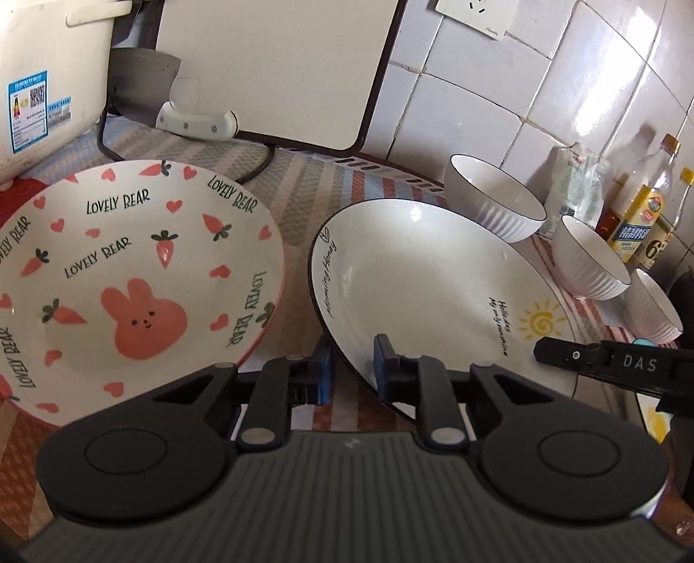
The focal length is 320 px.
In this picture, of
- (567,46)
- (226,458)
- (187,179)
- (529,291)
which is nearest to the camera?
(226,458)

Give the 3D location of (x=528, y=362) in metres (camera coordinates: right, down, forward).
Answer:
(0.123, 0.066, 0.191)

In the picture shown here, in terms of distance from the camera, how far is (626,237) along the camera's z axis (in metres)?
0.368

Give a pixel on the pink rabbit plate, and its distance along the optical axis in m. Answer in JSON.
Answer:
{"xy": [129, 277], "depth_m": 0.160}

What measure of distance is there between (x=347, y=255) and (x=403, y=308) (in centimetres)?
5.0

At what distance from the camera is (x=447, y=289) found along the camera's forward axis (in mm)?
238

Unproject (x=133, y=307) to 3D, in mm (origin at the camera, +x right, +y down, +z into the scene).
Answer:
(-118, 22, 148)

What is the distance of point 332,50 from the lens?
0.279m

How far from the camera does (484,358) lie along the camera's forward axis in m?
0.192

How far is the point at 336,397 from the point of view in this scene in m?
0.157

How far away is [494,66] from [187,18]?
1.189ft

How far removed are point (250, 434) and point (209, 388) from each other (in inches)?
0.96

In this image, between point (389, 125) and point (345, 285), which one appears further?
point (389, 125)

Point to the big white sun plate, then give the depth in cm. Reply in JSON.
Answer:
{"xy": [433, 294], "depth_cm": 22.9}

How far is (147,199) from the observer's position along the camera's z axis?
20.3cm

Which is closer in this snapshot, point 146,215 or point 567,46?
point 146,215

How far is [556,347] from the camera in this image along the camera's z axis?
17.6cm

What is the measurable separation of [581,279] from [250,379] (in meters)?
0.339

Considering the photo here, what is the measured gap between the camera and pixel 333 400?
15.6 cm
